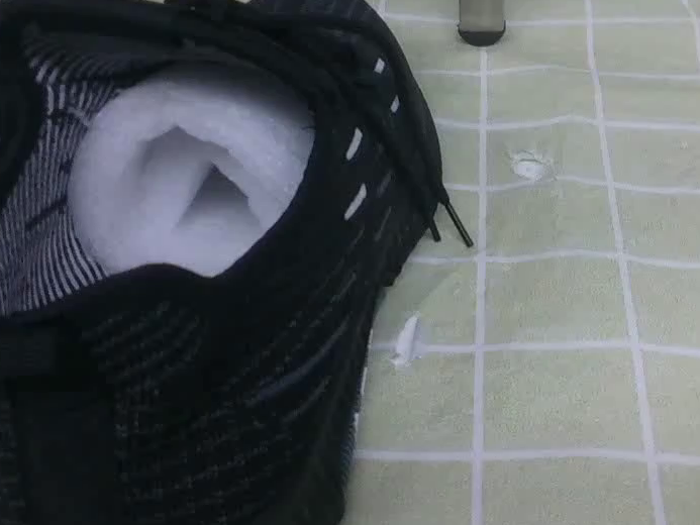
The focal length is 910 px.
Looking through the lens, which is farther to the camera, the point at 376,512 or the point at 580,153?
the point at 580,153

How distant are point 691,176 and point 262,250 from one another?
0.214 metres

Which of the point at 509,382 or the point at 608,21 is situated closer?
the point at 509,382

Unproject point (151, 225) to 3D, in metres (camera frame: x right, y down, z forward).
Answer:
(-0.062, -0.012, 0.299)

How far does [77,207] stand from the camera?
0.292 metres

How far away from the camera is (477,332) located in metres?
0.321

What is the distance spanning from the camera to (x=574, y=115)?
0.411m

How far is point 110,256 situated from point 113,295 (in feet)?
0.297

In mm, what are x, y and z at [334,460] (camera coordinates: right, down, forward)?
(-4, 56, 259)

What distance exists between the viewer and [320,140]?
0.275 metres

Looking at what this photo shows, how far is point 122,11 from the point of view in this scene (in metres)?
0.311

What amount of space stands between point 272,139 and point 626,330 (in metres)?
0.137

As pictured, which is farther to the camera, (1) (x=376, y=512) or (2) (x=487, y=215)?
(2) (x=487, y=215)

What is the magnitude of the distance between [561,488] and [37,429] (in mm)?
147

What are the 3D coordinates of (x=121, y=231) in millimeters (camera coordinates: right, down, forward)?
(-70, -10, 295)

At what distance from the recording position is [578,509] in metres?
0.264

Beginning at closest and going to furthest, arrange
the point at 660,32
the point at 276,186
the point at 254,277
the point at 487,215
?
1. the point at 254,277
2. the point at 276,186
3. the point at 487,215
4. the point at 660,32

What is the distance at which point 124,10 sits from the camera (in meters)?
0.312

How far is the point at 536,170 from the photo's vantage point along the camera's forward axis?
384mm

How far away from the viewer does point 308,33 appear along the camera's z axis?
32.9cm

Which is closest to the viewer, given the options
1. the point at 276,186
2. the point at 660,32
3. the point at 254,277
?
the point at 254,277

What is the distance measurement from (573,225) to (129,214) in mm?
167

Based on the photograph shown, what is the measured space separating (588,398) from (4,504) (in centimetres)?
17.2
